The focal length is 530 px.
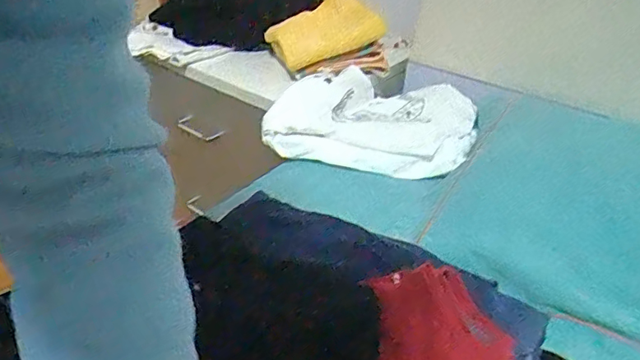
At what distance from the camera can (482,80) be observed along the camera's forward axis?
926 mm

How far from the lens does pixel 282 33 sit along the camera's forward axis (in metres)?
1.028

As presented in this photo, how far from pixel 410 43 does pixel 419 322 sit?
74.8 cm

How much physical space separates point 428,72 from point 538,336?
2.073ft

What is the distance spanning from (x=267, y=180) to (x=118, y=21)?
1.716ft

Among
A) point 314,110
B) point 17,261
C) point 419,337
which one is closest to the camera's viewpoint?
point 17,261

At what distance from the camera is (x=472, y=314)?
424 mm

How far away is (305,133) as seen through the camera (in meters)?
0.790

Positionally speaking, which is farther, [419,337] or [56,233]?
[419,337]

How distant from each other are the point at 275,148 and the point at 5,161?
54.7cm

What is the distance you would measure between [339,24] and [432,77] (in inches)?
8.06

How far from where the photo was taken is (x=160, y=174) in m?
0.265

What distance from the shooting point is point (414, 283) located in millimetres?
443

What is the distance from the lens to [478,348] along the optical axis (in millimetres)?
406

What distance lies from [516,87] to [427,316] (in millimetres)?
541

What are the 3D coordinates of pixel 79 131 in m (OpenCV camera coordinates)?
(-0.113, -0.023, 0.246)

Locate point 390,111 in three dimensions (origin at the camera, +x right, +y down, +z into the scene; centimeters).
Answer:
(12.1, -11.8, 90.4)

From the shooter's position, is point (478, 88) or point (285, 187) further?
point (478, 88)

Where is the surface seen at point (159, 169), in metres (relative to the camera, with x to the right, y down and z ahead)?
(-0.081, -0.005, 0.266)

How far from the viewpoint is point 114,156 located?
0.251 m

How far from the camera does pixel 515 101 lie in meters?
0.845

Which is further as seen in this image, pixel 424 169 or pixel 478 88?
pixel 478 88

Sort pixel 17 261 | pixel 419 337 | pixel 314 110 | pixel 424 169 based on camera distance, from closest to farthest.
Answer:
pixel 17 261 → pixel 419 337 → pixel 424 169 → pixel 314 110
